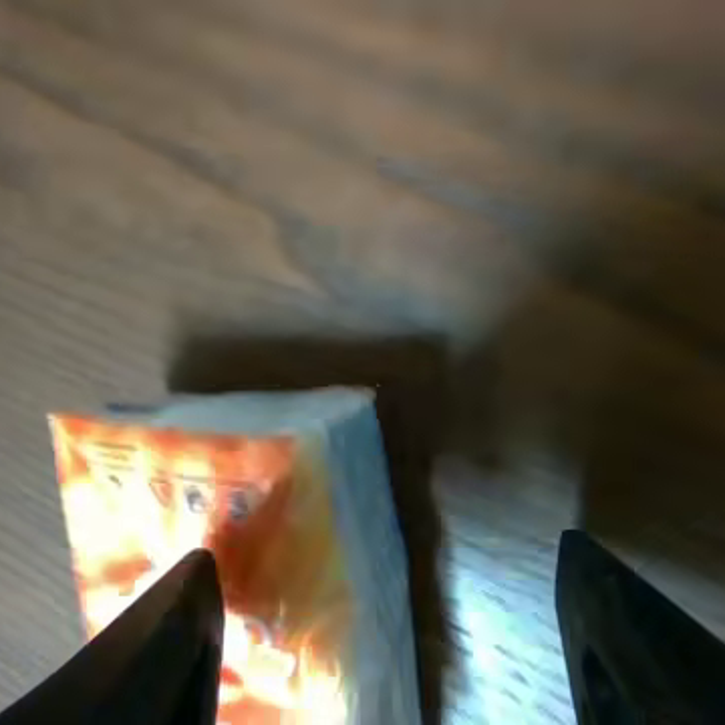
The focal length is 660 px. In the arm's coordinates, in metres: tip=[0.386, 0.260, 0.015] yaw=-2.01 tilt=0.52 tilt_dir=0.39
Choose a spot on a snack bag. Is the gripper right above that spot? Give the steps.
Snack bag: at (240, 474)
Spot straight below the gripper: (382, 586)
Error right in the picture ≈ -0.017 m
Error up in the picture ≈ 0.018 m
Picture right, in the arm's axes = (cos(yaw), sin(yaw)) = (cos(-2.01), sin(-2.01)) = (-0.425, -0.905)
Picture up, in the arm's axes = (-sin(yaw), cos(yaw)) = (0.905, -0.425)
Move = error right × picture right + error up × picture up = -0.017 × (-0.425, -0.905) + 0.018 × (0.905, -0.425) = (0.024, 0.008) m
Target = tip + move = (0.386, 0.260) + (0.024, 0.008) = (0.410, 0.268) m
Length of the move = √(0.024² + 0.008²) = 0.025 m
Lined up (within 0.02 m)? 0.025 ≥ 0.02, so no
